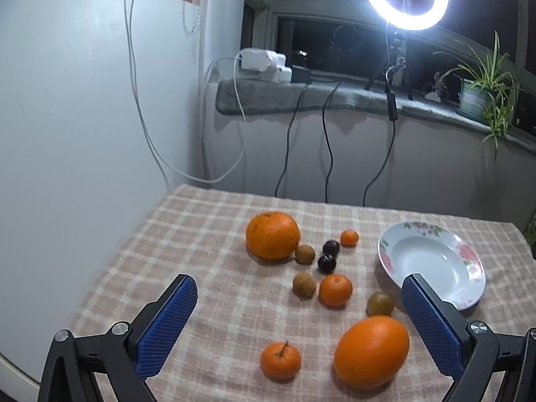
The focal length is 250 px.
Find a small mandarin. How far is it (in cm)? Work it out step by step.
Pixel: (335, 290)
Edge pixels: (328, 307), (342, 274)
Size in pixels = √((342 − 328)² + (307 − 274)²) = 36 px
Physical size ≈ 4.1 cm
Distance = focal length × physical size / size in pixels = 250 × 4.1 / 36 = 28.5 cm
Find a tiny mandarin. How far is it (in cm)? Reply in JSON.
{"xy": [349, 238], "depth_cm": 35.9}
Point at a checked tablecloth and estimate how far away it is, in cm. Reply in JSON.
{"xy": [224, 298], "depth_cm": 26.3}
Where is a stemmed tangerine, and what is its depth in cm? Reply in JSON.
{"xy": [280, 361], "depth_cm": 18.4}
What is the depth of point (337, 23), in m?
1.002
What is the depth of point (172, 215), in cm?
38.4
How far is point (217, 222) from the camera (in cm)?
38.3
